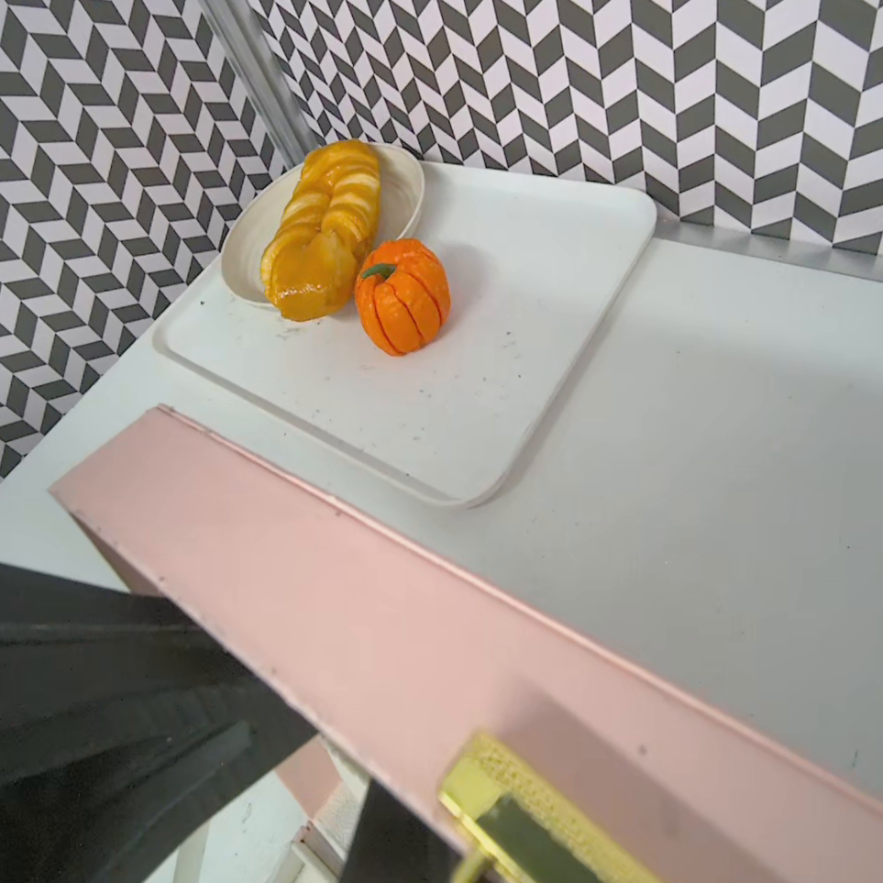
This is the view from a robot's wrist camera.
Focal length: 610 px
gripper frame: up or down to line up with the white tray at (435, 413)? Down.
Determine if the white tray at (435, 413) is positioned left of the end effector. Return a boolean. False
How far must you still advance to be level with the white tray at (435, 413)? 11.3 inches forward.
